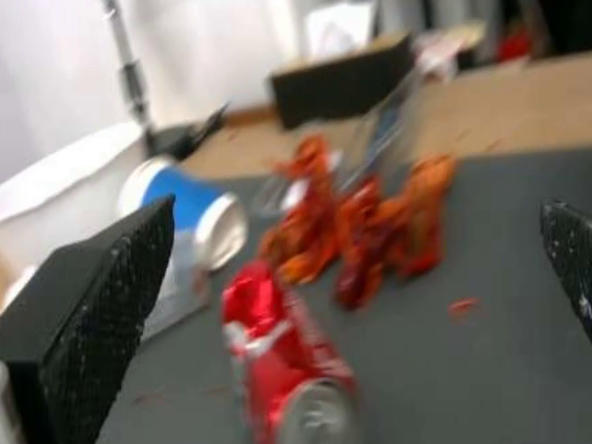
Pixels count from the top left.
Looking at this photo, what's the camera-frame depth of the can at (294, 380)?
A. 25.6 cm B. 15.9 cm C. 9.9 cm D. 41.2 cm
A.
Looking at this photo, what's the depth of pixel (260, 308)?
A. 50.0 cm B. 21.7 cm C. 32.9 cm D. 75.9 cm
C.
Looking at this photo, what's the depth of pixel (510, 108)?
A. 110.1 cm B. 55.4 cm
B.
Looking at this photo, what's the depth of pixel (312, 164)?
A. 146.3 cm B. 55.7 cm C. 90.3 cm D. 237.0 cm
B.
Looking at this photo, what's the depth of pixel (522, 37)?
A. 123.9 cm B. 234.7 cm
B.
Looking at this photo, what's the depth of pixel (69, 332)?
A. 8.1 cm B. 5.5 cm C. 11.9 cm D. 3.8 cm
A.
